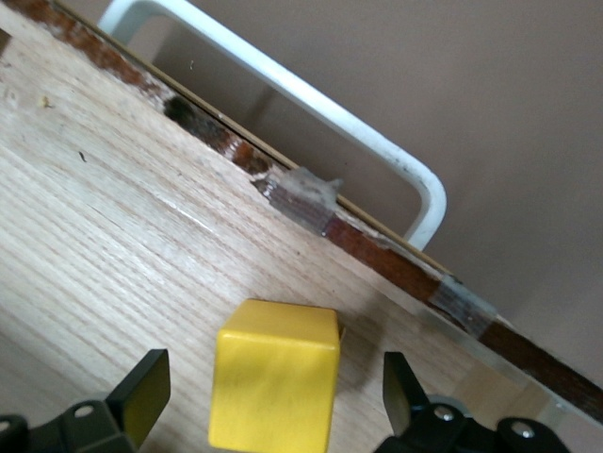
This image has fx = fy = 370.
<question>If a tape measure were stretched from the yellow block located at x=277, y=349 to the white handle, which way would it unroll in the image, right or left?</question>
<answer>left</answer>
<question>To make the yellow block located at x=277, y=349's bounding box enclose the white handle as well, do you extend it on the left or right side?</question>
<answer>left</answer>
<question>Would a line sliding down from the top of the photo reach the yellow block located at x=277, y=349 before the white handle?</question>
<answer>no</answer>
